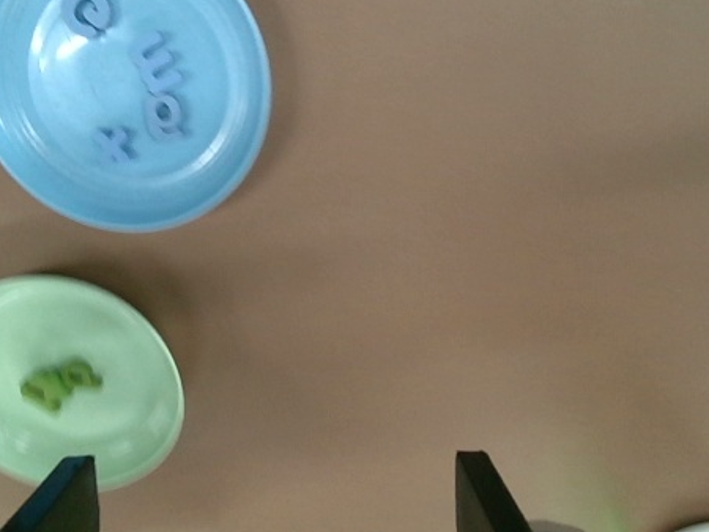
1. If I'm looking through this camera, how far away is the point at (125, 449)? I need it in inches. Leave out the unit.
19.8
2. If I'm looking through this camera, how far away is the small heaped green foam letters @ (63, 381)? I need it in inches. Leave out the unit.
18.8
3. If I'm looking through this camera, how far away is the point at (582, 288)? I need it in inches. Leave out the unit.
18.8
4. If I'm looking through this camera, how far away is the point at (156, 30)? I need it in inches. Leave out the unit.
15.1
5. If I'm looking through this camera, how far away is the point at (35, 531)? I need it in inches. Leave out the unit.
4.5
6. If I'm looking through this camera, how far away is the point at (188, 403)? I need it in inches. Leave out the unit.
20.1
